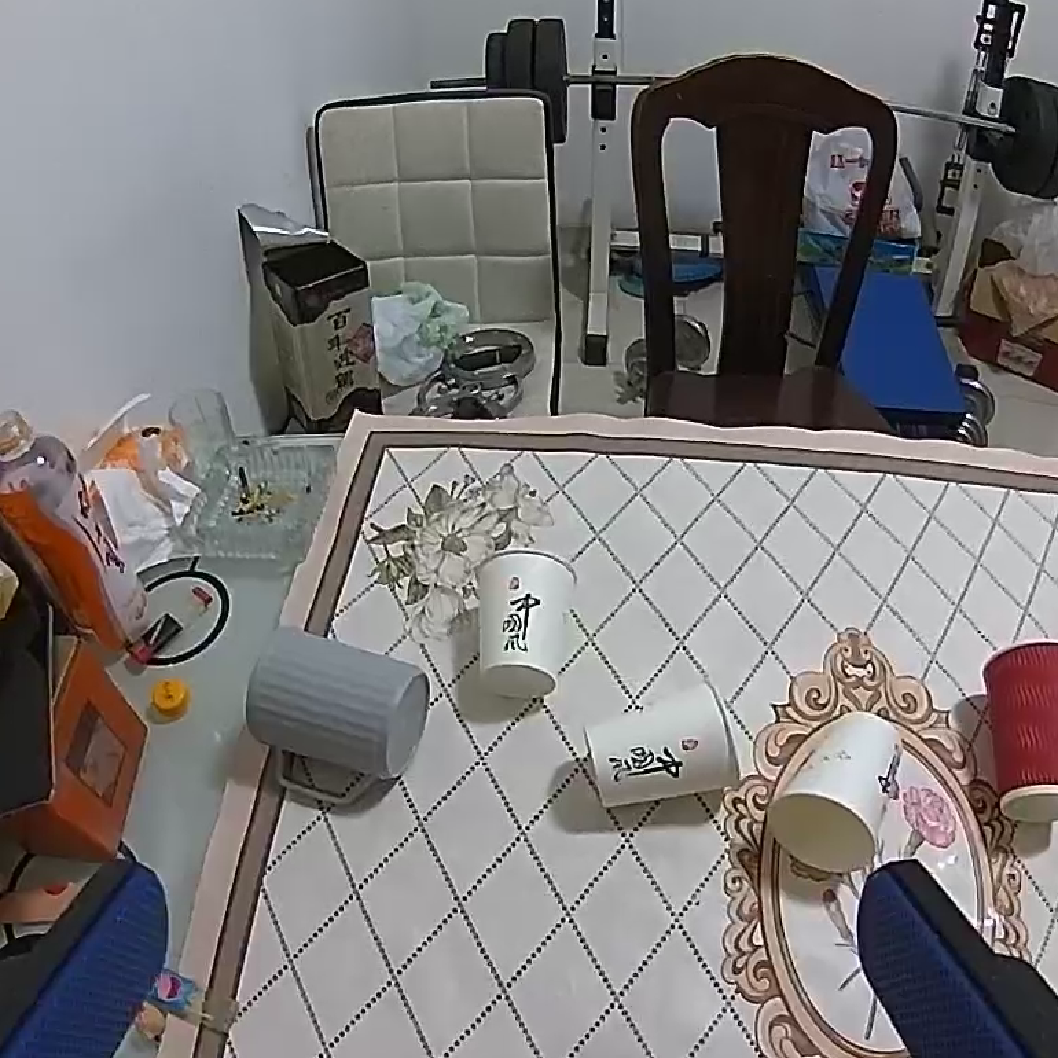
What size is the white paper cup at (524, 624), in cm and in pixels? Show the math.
Actual size ≈ 10.3 cm
Edge pixels: (524, 548), (524, 697)
Apparent size = 697 - 548 = 149 px
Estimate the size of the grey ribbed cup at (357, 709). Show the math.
Actual size ≈ 11.7 cm
Edge pixels: (250, 676), (421, 730)
Apparent size = √((421 - 250)² + (730 - 676)²) = 179 px
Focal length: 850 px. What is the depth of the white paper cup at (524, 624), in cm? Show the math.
Distance = focal length × actual size / apparent size = 850 × 10.3 / 149 = 58.8 cm
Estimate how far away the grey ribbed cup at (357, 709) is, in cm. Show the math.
Distance = focal length × actual size / apparent size = 850 × 11.7 / 179 = 55.6 cm
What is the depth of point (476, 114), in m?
1.196
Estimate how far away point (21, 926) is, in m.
0.504
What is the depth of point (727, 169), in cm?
110.3
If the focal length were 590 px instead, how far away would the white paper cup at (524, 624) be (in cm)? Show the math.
Distance = focal length × actual size / apparent size = 590 × 10.3 / 149 = 40.8 cm
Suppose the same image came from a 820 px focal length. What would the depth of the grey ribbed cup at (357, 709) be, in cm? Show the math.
Distance = focal length × actual size / apparent size = 820 × 11.7 / 179 = 53.6 cm
